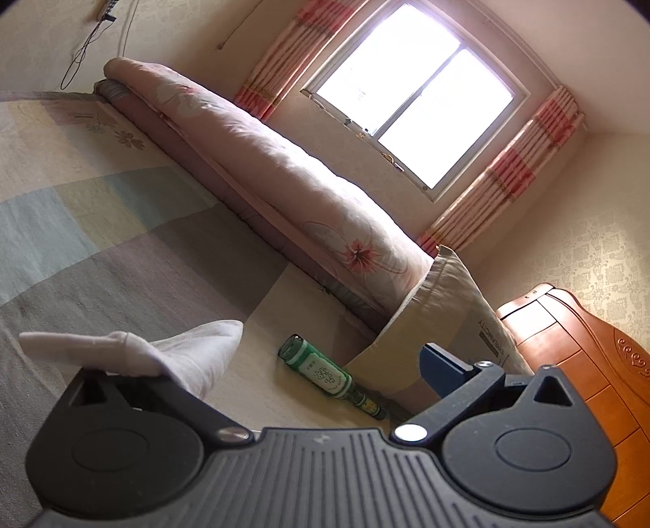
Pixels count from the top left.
1. Say which is nearer to the lens: pixel (564, 280) or pixel (274, 354).
Pixel (274, 354)
2. Could you estimate how far pixel (431, 167) is from the camera? Roughly is fine.
235 cm
3. 30 cm: is pixel (224, 284) farther than that from the camera? Write 1 for yes and 0 for no.
1
4. the depth at pixel (535, 239)? Roughly is fine.
191 cm
5. Taking 7 cm as the threshold, is pixel (515, 483) beyond it from the camera? Write 1 for yes and 0 for no.
0
6. What's the depth of pixel (442, 64) in this frame? Roughly is fine.
198 cm
